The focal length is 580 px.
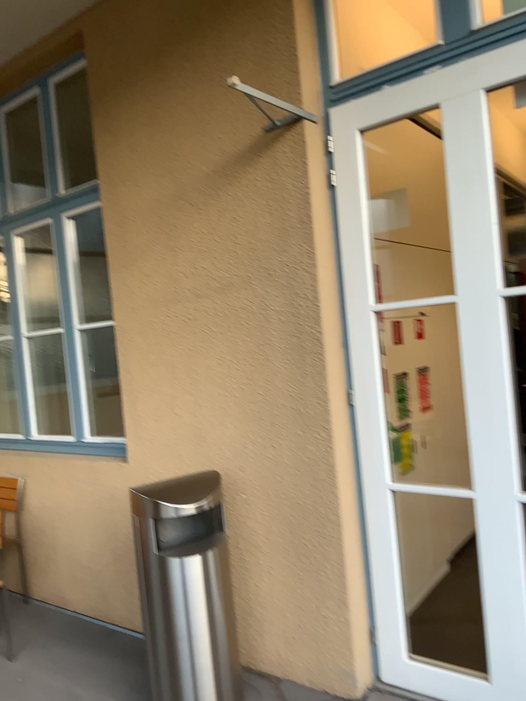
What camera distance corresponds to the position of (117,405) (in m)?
3.56

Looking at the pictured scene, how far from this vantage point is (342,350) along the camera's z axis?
2559mm

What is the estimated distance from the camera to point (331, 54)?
266 cm

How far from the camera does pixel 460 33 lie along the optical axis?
244cm

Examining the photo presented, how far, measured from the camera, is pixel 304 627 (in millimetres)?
2682

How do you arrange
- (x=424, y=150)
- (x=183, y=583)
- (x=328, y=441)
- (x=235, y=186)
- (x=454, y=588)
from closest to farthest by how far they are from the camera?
(x=183, y=583) < (x=328, y=441) < (x=235, y=186) < (x=454, y=588) < (x=424, y=150)

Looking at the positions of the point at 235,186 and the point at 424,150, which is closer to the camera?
the point at 235,186

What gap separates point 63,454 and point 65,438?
200 mm

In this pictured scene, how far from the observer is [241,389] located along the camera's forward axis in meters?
2.81

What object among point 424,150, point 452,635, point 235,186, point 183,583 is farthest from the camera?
point 424,150

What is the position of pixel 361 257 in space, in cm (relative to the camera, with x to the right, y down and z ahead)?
(43, -37, 254)

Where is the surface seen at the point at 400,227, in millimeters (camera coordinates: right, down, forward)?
(881, -737, 3715)

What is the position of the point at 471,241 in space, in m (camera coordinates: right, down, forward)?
(0.80, -0.39, 2.23)

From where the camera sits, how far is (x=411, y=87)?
2.36m

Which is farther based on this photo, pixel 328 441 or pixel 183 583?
pixel 328 441

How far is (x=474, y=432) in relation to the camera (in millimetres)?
2324

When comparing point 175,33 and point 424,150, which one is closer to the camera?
point 175,33

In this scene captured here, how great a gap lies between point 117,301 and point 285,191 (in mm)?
1240

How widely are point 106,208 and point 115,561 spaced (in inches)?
81.4

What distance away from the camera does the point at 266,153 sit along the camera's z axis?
2.64m

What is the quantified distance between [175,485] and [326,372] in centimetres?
80

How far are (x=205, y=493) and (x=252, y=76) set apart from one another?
1.86 meters

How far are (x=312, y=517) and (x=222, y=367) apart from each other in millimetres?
829
